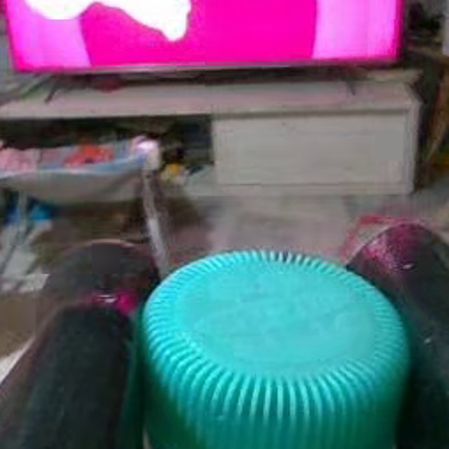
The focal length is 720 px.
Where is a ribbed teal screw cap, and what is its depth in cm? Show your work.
Position in the image: (273, 352)
Opposite edges: (145, 387), (403, 387)
Apparent size = 403 - 145 = 258 px
Actual size ≈ 2.6 cm
Distance from the camera = focal length · actual size / apparent size = 720 · 2.6 / 258 = 7.3 cm
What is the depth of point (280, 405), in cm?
6.7
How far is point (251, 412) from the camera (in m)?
0.07
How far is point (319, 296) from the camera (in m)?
0.08
